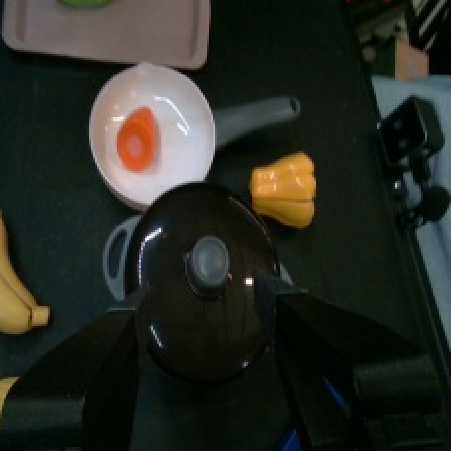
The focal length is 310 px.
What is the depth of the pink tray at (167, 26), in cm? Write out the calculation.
Real size ≈ 22.2 cm
Opposite edges: (2, 26), (207, 26)
Apparent size = 207 - 2 = 205 px
Depth = focal length · real size / apparent size = 310 · 22.2 / 205 = 33.6 cm
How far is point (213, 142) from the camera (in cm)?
29.8
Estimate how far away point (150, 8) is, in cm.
37.2
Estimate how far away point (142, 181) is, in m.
0.301
